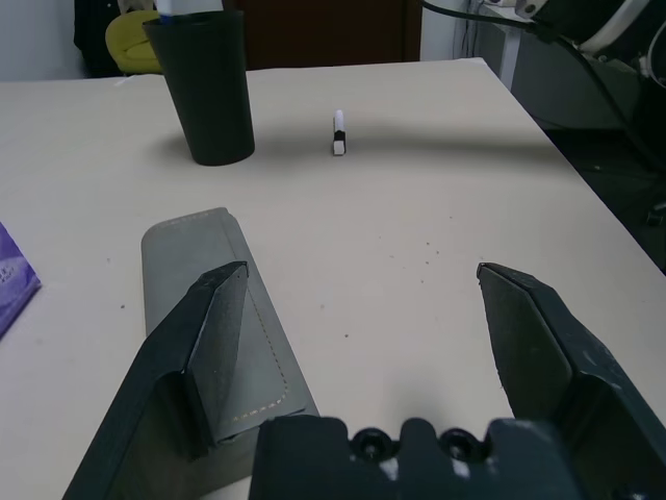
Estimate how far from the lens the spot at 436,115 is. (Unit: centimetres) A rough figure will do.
44
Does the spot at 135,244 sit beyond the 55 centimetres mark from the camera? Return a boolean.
false
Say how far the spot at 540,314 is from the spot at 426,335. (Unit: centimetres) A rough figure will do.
11
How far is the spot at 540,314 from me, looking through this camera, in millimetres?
91
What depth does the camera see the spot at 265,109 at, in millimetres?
506
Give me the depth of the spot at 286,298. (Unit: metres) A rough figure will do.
0.22
